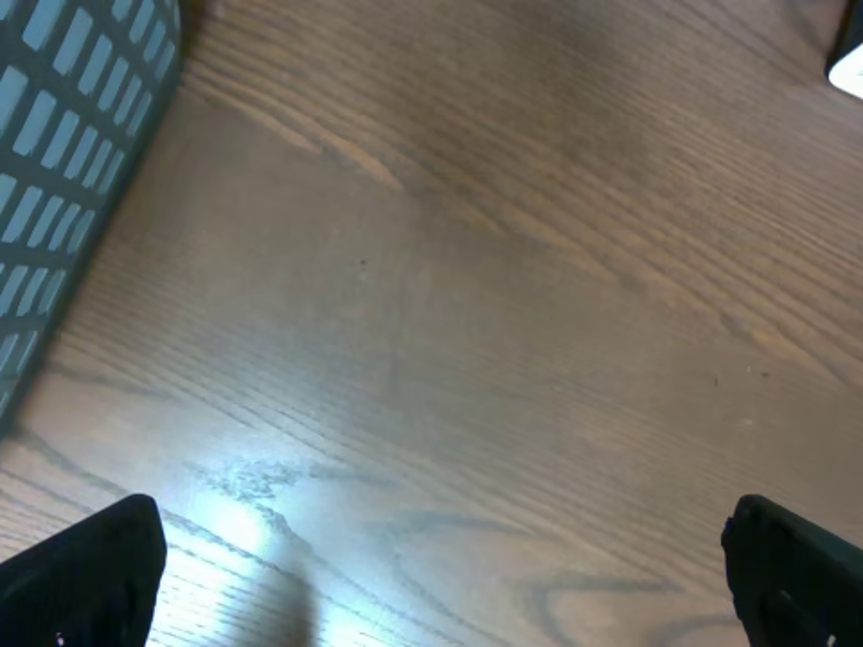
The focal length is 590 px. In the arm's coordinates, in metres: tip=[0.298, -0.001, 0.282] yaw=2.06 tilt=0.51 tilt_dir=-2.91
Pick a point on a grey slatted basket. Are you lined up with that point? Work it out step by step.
Grey slatted basket: pixel (17, 88)
Going straight down, the gripper lands at: (372, 390)
Gap right in the image ~ -0.137 m
Gap up in the image ~ 0.123 m
Image right, in the arm's axes = (cos(yaw), sin(yaw)) = (cos(2.06), sin(2.06)) = (-0.470, 0.883)
Image up, in the arm's axes = (-sin(yaw), cos(yaw)) = (-0.883, -0.470)
Move = gap right * image right + gap up * image up = -0.137 * (-0.470, 0.883) + 0.123 * (-0.883, -0.470) = (-0.044, -0.179) m
New position = tip + move = (0.298, -0.001) + (-0.044, -0.179) = (0.254, -0.180) m
Length of the move = sqrt((-0.044)**2 + (-0.179)**2) = 0.184 m
Lined up (within 0.02 m)? 0.184 >= 0.02, so no
